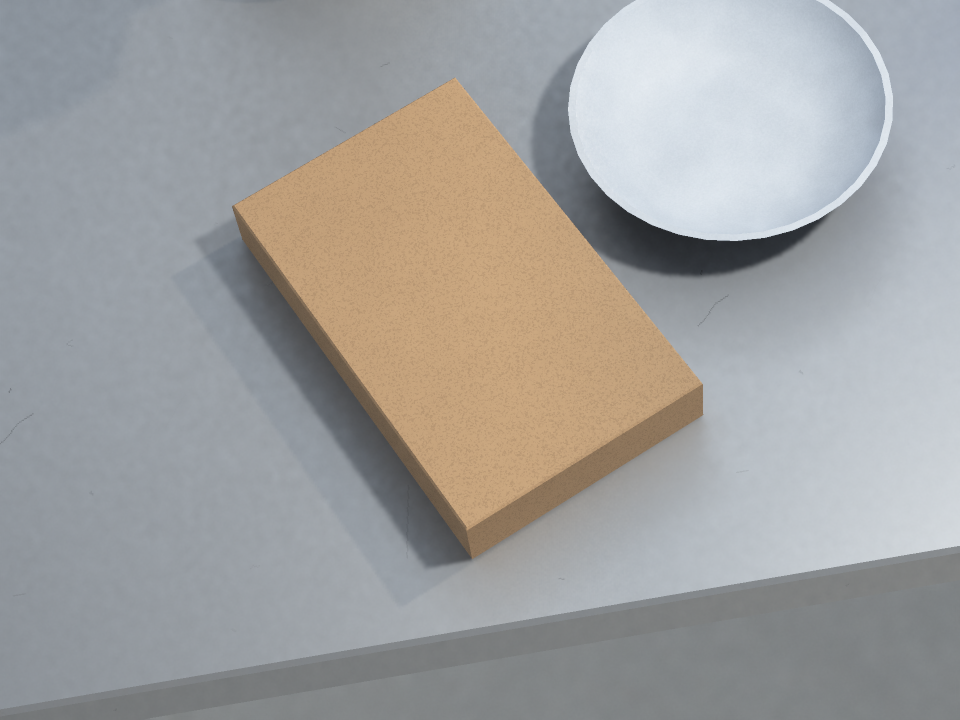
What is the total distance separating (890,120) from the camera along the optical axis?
100.6 centimetres

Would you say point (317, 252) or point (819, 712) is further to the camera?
point (819, 712)

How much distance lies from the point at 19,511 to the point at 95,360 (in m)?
0.071

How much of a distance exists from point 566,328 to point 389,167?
4.14 inches

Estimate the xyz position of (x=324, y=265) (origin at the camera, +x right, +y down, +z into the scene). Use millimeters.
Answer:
(-62, -37, 995)

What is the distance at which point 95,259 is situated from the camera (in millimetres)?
1037

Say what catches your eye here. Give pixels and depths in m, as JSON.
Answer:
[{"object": "box", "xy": [468, 315], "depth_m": 0.978}]

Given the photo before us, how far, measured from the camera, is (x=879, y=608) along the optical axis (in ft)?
5.788

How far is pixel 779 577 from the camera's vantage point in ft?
3.093

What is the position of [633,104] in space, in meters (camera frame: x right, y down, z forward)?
(0.064, -0.106, 1.044)

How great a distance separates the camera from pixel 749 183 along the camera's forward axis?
1024 millimetres

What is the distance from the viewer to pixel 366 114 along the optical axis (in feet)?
3.481

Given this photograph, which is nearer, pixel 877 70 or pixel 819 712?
pixel 877 70

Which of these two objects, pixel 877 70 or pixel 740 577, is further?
pixel 877 70

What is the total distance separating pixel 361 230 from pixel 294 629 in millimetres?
164

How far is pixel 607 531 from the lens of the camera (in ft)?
3.142

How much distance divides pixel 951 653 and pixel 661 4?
81.9 cm

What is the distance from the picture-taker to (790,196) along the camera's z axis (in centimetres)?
101.7
